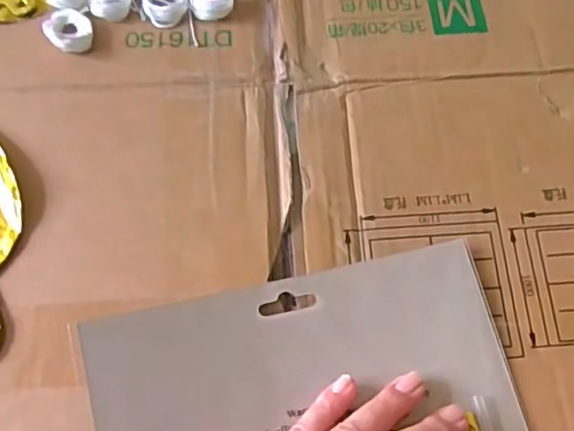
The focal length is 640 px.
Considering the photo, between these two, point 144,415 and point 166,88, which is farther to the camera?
point 166,88

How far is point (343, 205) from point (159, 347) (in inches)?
4.76

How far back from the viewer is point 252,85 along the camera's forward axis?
38.3 cm

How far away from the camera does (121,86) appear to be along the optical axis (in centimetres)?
38.6

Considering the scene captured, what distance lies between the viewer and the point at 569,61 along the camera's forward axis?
38.2cm

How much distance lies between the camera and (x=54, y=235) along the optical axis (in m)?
0.344

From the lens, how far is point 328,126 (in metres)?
0.368

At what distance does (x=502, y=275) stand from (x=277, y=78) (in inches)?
6.78

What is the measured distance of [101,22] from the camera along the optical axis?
0.406 metres

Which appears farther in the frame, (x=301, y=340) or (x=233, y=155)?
(x=233, y=155)

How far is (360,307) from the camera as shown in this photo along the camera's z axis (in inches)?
12.44

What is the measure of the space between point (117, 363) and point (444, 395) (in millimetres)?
155

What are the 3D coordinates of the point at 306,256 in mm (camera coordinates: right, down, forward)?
(10, 21, 337)

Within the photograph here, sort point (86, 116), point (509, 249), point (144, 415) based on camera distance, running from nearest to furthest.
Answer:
point (144, 415), point (509, 249), point (86, 116)

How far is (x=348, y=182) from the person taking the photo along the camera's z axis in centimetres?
35.2

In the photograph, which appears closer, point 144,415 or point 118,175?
point 144,415

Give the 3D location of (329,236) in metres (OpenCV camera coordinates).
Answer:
(0.023, 0.011, 0.340)

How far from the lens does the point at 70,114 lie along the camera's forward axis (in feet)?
1.234

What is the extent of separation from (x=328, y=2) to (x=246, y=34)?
57 millimetres

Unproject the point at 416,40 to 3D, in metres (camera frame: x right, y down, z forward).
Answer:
(0.079, -0.106, 0.391)

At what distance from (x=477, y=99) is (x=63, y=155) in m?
0.237

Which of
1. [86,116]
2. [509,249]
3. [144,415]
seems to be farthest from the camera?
[86,116]

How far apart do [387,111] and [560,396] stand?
0.580 ft
